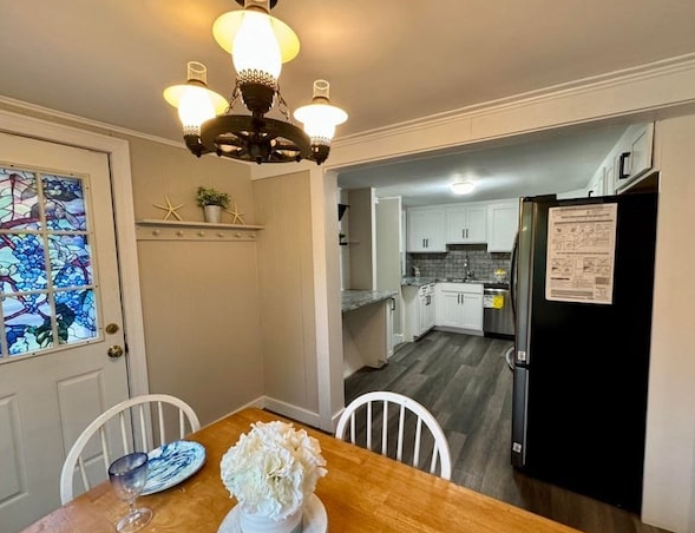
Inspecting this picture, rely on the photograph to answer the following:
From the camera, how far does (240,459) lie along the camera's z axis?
28.5 inches

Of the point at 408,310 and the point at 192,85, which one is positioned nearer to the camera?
the point at 192,85

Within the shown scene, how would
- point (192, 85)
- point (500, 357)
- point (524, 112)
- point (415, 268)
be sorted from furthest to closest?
point (415, 268), point (500, 357), point (524, 112), point (192, 85)

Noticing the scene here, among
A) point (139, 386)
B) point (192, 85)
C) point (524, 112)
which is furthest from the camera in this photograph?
point (139, 386)

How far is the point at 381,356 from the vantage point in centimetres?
385

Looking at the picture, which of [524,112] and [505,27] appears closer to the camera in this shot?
[505,27]

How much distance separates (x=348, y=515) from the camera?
2.86 feet

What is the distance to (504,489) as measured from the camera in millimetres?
1912

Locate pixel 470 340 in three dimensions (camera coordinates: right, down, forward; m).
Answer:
(1.87, 1.13, 4.87)

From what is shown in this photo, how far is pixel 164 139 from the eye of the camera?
213 centimetres

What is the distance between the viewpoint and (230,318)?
254cm

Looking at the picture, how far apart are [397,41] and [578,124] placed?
3.36 ft

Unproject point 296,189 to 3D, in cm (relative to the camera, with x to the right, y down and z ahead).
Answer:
(-39, -59, 247)

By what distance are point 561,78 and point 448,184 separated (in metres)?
2.38

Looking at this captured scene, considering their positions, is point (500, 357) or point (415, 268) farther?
point (415, 268)

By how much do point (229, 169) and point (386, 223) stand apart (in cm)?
227

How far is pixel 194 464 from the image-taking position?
1078 mm

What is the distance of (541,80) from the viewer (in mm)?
1502

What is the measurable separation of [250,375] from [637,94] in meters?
2.98

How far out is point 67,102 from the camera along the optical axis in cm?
158

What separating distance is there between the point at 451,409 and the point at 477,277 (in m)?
3.16

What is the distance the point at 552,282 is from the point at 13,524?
3.10m

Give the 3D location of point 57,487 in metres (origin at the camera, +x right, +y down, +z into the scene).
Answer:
(-1.56, 1.19, 1.66)
